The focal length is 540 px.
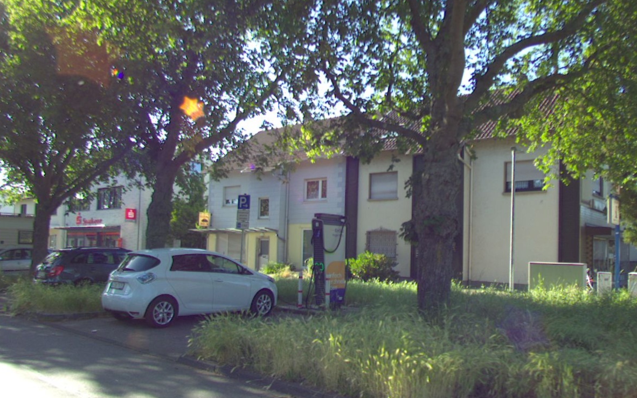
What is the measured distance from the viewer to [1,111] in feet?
60.0

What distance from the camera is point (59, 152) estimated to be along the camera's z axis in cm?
2037

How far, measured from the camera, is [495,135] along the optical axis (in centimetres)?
1169

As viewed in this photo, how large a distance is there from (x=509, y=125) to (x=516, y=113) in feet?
8.19

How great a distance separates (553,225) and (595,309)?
13120mm

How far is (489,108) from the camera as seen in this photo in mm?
9528

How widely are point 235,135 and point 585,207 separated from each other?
14919 mm

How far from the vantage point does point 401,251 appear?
2642 centimetres

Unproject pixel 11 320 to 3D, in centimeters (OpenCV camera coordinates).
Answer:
(-651, 252, 1170)

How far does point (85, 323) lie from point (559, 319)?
9.15 meters

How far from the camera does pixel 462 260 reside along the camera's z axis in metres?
23.5

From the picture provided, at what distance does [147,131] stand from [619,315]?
405 inches

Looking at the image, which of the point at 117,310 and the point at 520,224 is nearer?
the point at 117,310

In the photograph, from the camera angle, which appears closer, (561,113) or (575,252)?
(561,113)

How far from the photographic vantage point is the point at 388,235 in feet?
88.8

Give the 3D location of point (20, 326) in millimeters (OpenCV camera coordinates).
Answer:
(-5829, 2447, 10756)

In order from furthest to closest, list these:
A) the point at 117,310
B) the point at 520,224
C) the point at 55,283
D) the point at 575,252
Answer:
the point at 520,224 > the point at 575,252 > the point at 55,283 > the point at 117,310

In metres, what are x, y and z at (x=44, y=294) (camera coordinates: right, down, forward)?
(-6.12, 2.09, 12.33)

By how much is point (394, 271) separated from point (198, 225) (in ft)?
50.0

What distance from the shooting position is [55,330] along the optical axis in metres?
10.5

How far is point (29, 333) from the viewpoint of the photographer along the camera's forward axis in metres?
9.99

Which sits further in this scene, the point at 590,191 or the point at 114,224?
the point at 114,224

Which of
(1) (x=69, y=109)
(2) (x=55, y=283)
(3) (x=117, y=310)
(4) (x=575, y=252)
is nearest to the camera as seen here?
(3) (x=117, y=310)
